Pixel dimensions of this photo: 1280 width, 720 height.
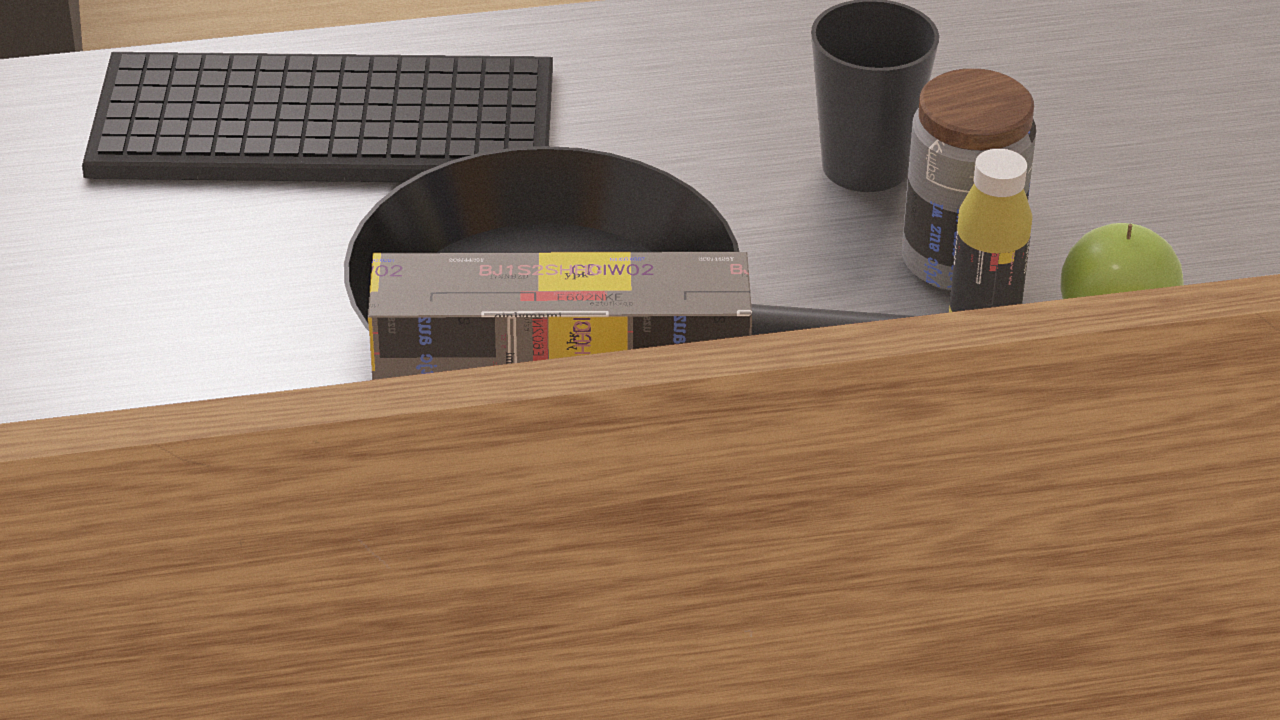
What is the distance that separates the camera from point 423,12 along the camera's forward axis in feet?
12.26

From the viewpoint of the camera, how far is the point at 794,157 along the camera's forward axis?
190.2 cm

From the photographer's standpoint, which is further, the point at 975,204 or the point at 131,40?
the point at 131,40

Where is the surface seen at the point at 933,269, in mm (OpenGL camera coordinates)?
(181, 56, -1783)

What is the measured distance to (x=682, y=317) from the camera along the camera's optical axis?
1523mm

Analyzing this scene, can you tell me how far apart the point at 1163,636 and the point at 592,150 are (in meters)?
0.76

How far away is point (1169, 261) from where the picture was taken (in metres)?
1.73

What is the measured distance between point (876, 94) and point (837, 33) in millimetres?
70

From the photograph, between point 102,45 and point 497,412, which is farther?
point 102,45

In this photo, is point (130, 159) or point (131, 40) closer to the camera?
point (130, 159)

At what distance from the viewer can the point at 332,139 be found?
1889mm

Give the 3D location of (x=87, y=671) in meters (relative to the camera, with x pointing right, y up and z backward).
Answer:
(-0.200, -0.113, -1.045)

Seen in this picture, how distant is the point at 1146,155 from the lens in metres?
1.91

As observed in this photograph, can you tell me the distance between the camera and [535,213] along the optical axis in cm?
183.7

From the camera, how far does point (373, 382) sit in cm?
100.8

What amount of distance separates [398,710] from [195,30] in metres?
2.71

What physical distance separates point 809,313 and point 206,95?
1.554 ft

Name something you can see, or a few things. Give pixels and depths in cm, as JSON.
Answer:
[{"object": "keyboard", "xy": [310, 114], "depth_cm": 190.5}, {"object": "bottle", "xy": [992, 235], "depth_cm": 169.9}]
